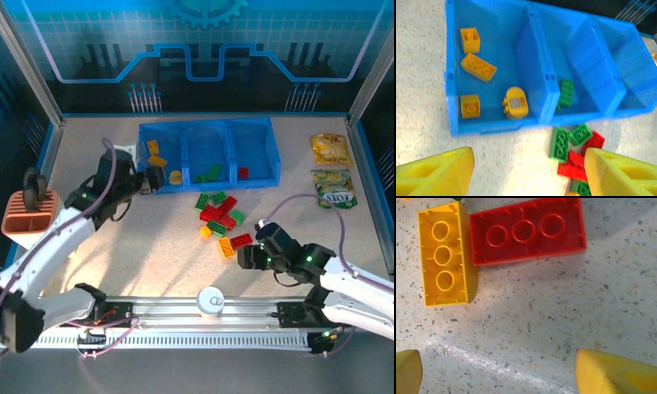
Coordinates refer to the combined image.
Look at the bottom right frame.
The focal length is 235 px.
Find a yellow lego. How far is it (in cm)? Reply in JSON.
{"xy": [445, 255], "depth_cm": 15.1}
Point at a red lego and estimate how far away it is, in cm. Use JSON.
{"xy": [527, 230], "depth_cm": 13.4}
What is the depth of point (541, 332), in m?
0.148
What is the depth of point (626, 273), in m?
0.132
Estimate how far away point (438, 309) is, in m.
0.174
